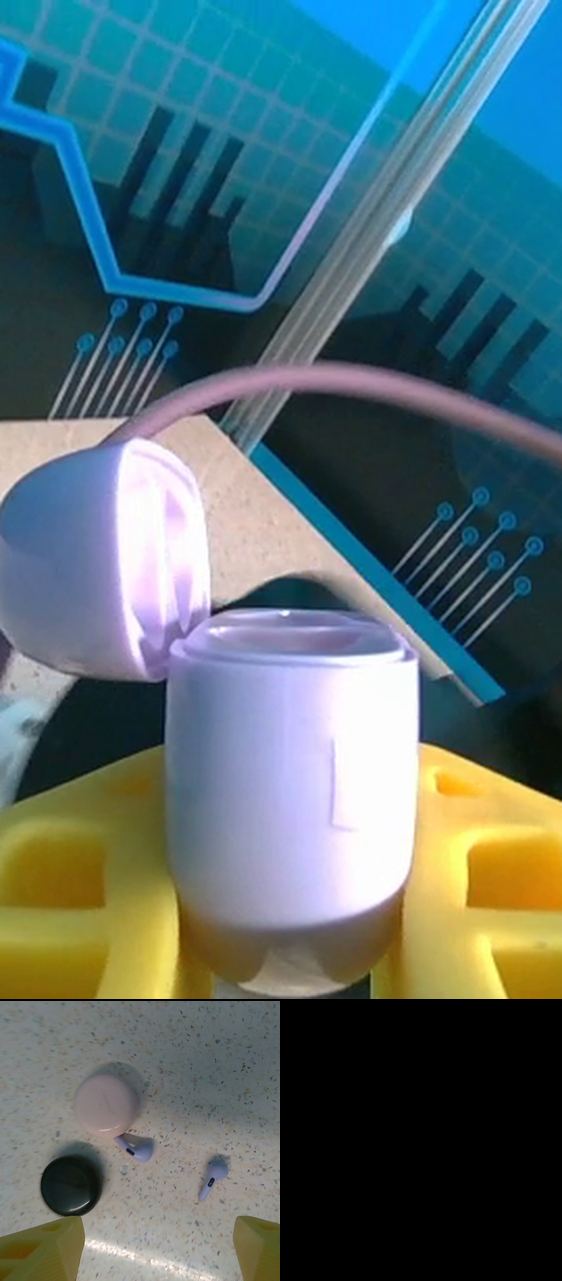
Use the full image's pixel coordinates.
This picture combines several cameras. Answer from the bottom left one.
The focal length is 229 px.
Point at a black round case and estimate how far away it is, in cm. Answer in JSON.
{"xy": [71, 1185], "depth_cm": 17.2}
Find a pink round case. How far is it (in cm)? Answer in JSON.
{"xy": [106, 1105], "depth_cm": 16.6}
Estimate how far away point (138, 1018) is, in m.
0.180
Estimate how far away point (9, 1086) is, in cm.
19.3
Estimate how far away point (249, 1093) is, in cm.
17.4
